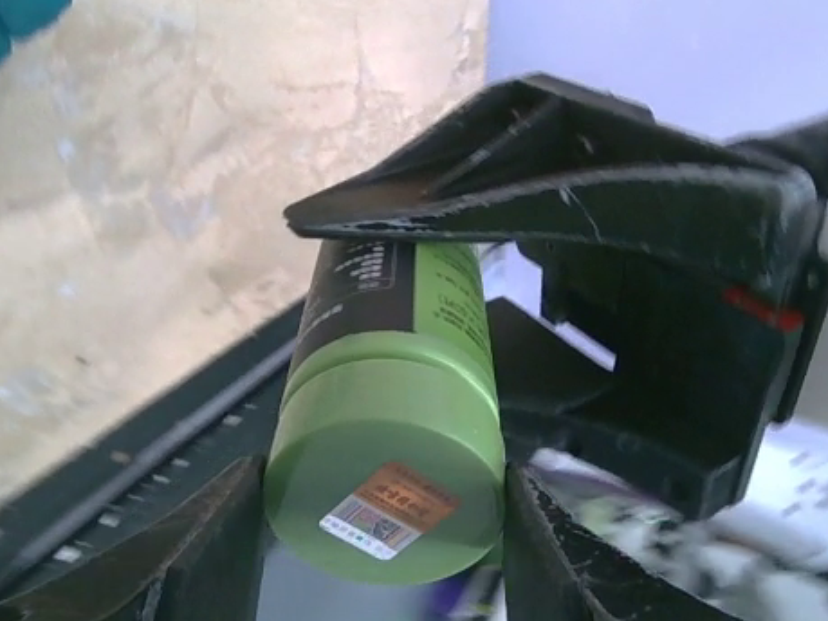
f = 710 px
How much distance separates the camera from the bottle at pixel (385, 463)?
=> I'd say 13.2 centimeters.
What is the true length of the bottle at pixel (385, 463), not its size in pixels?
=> Somewhere around 8.1 centimeters.
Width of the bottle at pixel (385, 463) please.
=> 4.4 centimeters or so.
